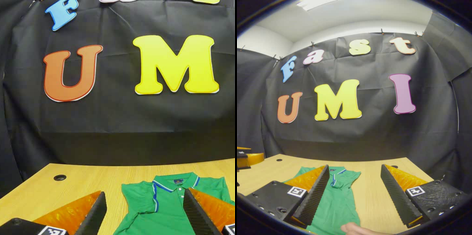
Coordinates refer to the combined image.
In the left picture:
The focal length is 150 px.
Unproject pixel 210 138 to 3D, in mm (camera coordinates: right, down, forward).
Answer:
(381, 94, 514)

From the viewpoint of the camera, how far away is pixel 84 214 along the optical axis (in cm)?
8.4

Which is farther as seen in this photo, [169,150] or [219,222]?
[169,150]

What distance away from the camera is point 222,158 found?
0.512 metres

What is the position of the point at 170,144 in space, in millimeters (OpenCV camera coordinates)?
(212, 125, 561)

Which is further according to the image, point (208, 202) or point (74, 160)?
point (74, 160)

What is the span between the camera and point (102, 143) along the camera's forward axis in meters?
0.623

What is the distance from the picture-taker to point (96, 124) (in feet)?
2.029

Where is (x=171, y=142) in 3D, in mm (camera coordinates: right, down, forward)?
(216, 111, 558)

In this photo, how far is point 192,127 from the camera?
0.526m

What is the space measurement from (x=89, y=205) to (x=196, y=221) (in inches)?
3.33

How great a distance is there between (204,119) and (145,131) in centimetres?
24.4

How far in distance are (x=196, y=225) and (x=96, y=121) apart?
0.572 m

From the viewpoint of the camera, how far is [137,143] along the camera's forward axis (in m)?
0.591

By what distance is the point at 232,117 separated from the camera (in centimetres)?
47.2

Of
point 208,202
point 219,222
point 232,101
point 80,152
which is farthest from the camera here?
point 80,152

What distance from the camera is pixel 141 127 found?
0.582 metres

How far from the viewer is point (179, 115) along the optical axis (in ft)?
1.753

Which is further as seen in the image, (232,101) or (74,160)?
(74,160)

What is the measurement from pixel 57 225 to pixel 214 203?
0.117m

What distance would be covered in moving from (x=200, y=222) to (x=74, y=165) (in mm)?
695

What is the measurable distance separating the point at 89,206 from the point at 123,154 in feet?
1.722

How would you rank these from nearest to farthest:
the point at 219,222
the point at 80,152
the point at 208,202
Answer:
the point at 219,222, the point at 208,202, the point at 80,152
